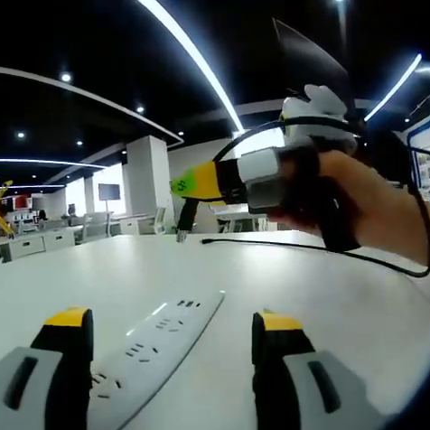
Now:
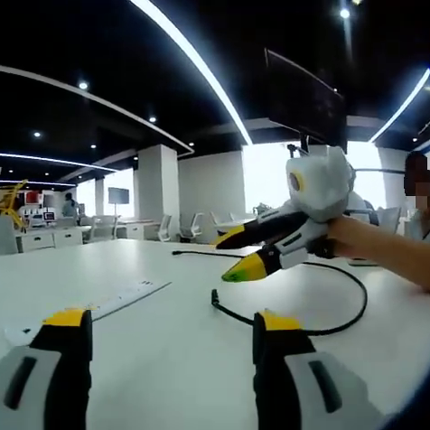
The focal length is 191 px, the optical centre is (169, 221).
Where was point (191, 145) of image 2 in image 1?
[181, 135]
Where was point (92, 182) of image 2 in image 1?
[81, 180]
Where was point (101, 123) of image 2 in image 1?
[87, 117]
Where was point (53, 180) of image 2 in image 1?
[41, 182]
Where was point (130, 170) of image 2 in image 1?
[119, 165]
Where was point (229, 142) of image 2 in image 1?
[220, 129]
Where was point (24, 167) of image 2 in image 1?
[11, 171]
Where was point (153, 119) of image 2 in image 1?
[140, 109]
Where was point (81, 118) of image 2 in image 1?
[66, 114]
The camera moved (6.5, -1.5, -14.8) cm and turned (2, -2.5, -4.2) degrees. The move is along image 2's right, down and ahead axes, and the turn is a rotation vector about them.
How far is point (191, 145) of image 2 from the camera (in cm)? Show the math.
In image 1: (181, 135)
Lens distortion: too large to triangulate
Depth by eye ≈ 475.0 cm
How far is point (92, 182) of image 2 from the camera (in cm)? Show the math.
In image 1: (81, 180)
Lens distortion: too large to triangulate
Depth by eye ≈ 631.0 cm
